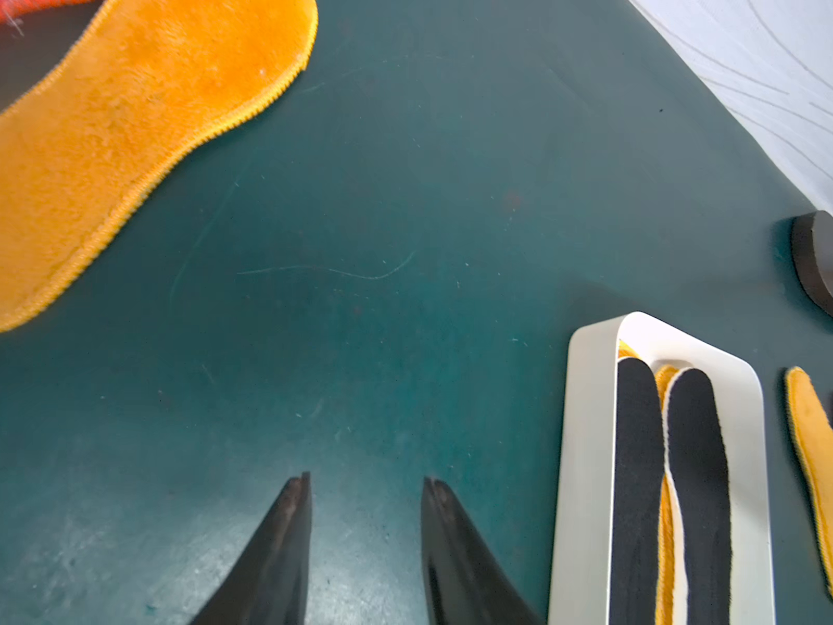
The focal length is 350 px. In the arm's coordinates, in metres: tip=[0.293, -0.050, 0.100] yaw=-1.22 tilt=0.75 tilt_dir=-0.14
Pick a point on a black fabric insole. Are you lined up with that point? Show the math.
Black fabric insole: at (640, 452)
Where the gripper would land, going straight down: (299, 442)
Gap right in the picture ≈ 0.232 m
Gap up in the picture ≈ -0.019 m
Picture right, in the arm's axes = (cos(yaw), sin(yaw)) = (cos(-1.22), sin(-1.22)) = (0.344, -0.939)
Picture up, in the arm's axes = (-sin(yaw), cos(yaw)) = (0.939, 0.344)
Move = gap right × picture right + gap up × picture up = 0.232 × (0.344, -0.939) + (-0.019) × (0.939, 0.344) = (0.062, -0.224) m
New position = tip + move = (0.293, -0.050) + (0.062, -0.224) = (0.355, -0.274) m
Distance to move = √(0.062² + (-0.224)²) = 0.232 m
Lined up (within 0.02 m)? 0.232 ≥ 0.02, so no
